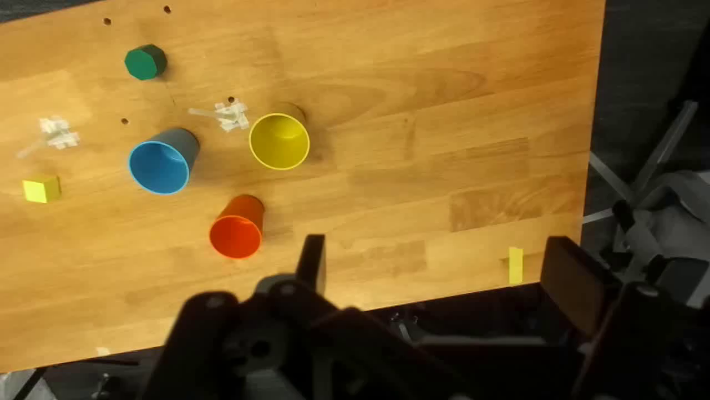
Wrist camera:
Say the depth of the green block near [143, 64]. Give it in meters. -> 0.514 m
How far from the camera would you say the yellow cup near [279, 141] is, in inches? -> 23.3 in
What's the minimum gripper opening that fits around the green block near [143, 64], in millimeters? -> 50 mm
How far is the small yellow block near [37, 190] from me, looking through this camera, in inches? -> 23.9 in
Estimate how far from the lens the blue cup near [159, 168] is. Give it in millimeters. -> 590 mm
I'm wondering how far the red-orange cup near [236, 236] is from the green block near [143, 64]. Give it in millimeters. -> 268 mm
